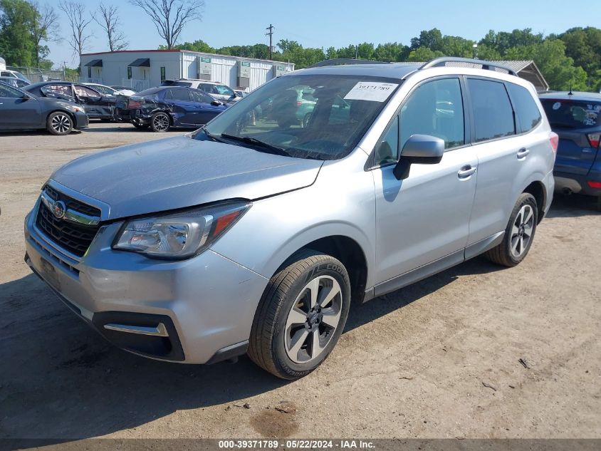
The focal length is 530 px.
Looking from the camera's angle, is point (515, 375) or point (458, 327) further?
point (458, 327)

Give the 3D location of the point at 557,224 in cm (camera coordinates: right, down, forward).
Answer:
(345, -1, 715)

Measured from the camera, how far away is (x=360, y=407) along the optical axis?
3.02 meters

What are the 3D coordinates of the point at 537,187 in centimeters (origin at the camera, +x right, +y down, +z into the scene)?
(240, -39, 539)

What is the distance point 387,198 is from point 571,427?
5.48ft

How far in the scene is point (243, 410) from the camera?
2.95m

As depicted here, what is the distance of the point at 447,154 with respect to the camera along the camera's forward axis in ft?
13.2

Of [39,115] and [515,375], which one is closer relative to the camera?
[515,375]

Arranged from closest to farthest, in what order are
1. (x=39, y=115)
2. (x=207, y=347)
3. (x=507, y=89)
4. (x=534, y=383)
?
(x=207, y=347) → (x=534, y=383) → (x=507, y=89) → (x=39, y=115)

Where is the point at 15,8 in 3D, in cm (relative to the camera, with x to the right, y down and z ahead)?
(-4168, -3174, 7766)

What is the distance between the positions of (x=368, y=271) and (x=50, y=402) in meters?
2.02

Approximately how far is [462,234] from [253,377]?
2.04m

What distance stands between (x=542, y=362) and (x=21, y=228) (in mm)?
5281

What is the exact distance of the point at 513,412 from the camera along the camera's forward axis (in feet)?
10.0

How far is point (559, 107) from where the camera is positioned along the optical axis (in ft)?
25.6

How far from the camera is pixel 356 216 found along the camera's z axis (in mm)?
3244

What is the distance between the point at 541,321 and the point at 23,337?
3822 mm

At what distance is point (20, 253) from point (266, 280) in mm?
3334

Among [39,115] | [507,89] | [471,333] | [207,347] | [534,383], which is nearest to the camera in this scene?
[207,347]

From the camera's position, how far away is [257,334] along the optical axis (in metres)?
2.90

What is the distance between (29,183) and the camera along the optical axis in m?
8.07

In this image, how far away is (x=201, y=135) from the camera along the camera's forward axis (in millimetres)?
4160
